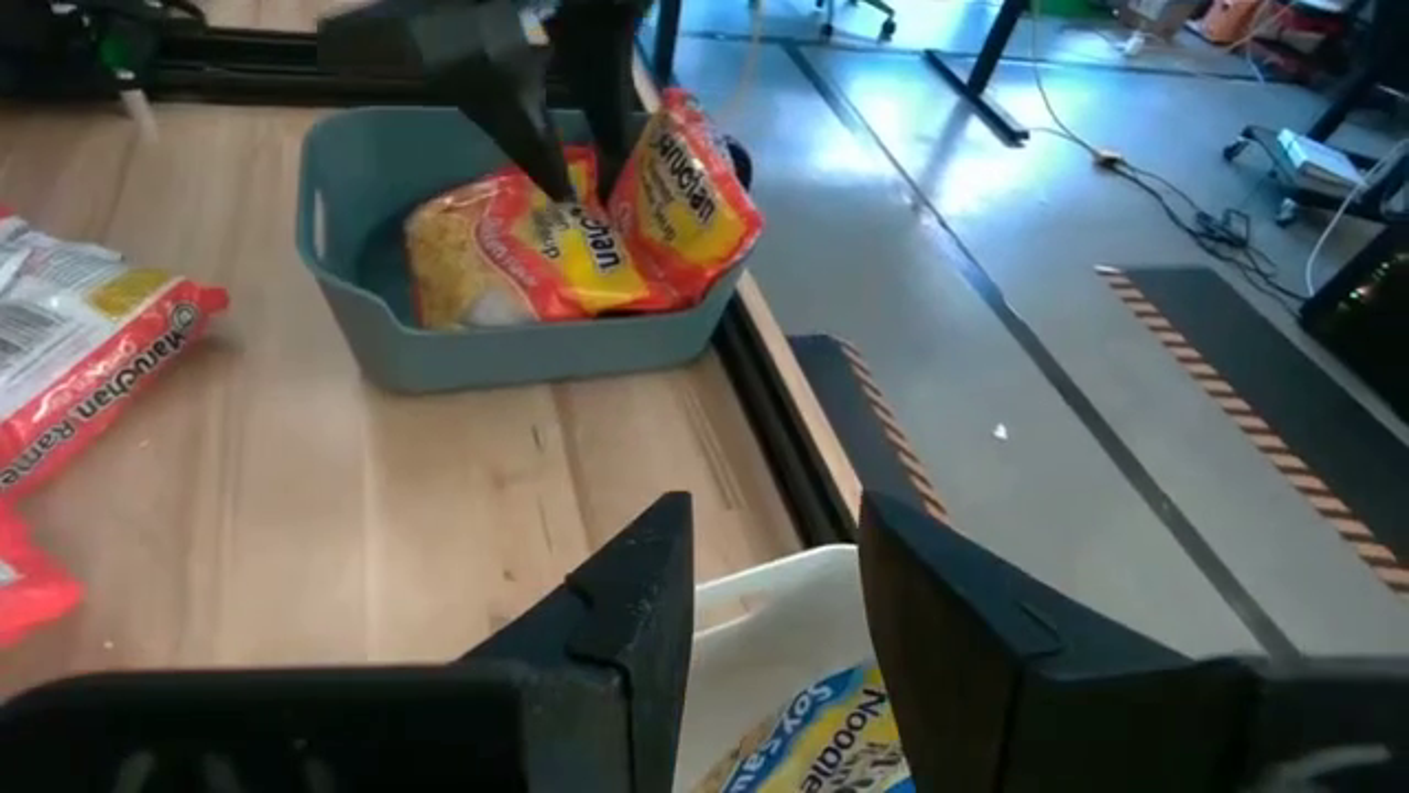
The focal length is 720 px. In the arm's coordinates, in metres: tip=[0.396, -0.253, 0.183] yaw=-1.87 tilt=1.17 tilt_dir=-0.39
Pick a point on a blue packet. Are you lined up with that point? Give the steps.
Blue packet: at (826, 739)
Going straight down, the gripper lands: below the picture
Gap right in the picture ~ 0.047 m
Gap up in the picture ~ 0.013 m
Picture right, in the arm's axes = (cos(yaw), sin(yaw)) = (cos(-1.87), sin(-1.87)) = (-0.295, -0.956)
Picture up, in the arm's axes = (-sin(yaw), cos(yaw)) = (0.956, -0.295)
Move = gap right * picture right + gap up * picture up = 0.047 * (-0.295, -0.956) + 0.013 * (0.956, -0.295) = (-0.001, -0.049) m
Target = tip + move = (0.396, -0.253) + (-0.001, -0.049) = (0.395, -0.302) m
Distance to move = sqrt((-0.001)**2 + (-0.049)**2) = 0.049 m
Lined up (within 0.02 m)? 0.049 >= 0.02, so no
